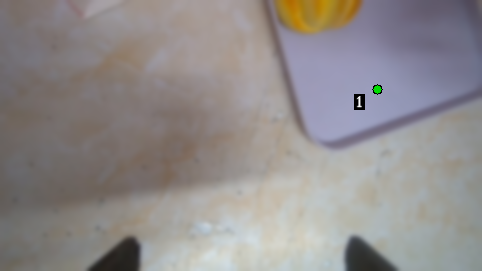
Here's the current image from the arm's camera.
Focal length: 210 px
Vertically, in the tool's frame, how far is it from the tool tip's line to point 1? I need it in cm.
Up: 2 centimeters.
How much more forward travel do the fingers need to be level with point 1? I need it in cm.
16 centimeters.
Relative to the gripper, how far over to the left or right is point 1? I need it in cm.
Right: 15 centimeters.
